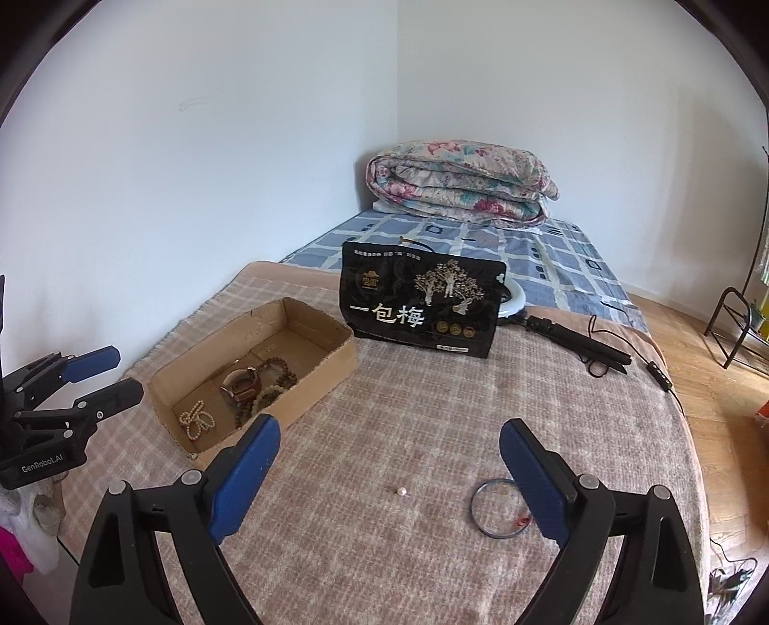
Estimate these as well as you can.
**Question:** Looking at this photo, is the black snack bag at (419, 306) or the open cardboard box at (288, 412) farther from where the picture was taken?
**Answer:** black snack bag

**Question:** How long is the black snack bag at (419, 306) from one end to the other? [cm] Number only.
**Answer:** 24.3

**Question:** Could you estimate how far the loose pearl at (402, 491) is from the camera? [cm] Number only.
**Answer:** 26.8

